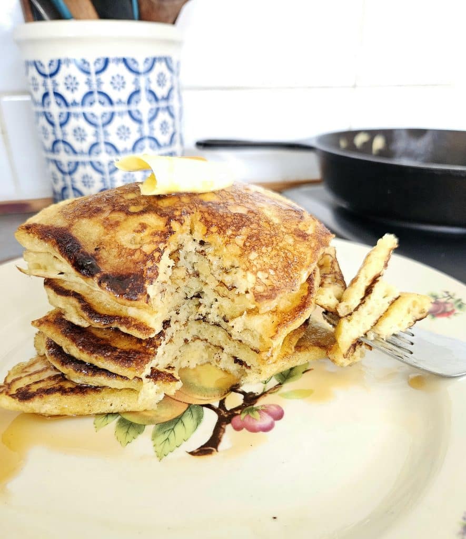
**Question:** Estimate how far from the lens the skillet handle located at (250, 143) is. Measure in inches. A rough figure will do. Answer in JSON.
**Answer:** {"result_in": 24}

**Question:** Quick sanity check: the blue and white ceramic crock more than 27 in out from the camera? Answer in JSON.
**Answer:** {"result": false}

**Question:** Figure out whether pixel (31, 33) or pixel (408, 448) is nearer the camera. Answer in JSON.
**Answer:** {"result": "pixel (408, 448)"}

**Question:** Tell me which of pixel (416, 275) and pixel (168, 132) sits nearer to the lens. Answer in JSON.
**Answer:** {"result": "pixel (416, 275)"}

